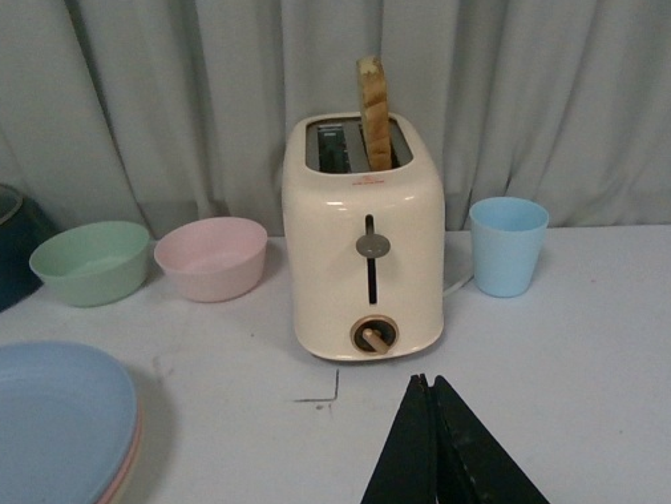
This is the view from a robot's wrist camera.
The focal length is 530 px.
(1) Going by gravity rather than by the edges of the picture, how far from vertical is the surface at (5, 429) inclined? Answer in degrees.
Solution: 89
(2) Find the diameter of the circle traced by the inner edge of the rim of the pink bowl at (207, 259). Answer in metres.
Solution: 0.111
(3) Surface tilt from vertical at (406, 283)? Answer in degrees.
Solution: 3
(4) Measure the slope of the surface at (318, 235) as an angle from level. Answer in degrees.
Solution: 82
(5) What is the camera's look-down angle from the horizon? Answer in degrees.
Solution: 30
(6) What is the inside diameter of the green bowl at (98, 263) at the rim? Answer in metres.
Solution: 0.105
